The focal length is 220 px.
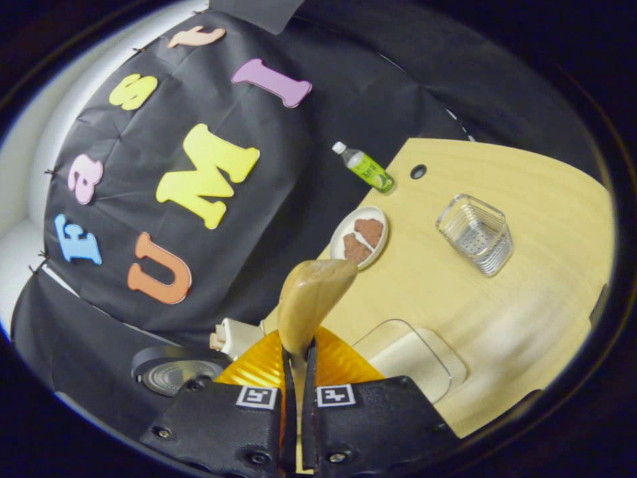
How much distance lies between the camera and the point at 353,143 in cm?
72.7

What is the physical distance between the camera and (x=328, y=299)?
0.095 m

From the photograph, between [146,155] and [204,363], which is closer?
[204,363]

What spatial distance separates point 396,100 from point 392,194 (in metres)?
0.520

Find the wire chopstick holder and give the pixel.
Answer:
[477, 232]

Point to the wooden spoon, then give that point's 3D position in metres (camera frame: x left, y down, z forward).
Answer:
[310, 302], at (0.003, 0.033, 0.093)

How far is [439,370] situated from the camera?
228 millimetres

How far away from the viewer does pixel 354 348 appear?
39.6cm

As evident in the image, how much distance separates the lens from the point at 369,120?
0.692 metres

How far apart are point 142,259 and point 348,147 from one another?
95.0cm

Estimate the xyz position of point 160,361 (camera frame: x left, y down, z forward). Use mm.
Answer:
(258, 236, 223)

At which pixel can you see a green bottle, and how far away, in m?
(366, 169), 0.519 m

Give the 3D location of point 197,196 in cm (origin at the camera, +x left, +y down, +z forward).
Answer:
(43.3, -18.0, 66.5)

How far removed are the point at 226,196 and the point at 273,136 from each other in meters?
0.296

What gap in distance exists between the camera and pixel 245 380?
2.82 inches

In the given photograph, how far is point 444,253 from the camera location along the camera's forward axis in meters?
0.363

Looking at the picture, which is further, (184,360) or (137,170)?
(137,170)

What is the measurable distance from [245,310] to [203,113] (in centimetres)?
91.0

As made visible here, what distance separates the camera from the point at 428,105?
0.669m
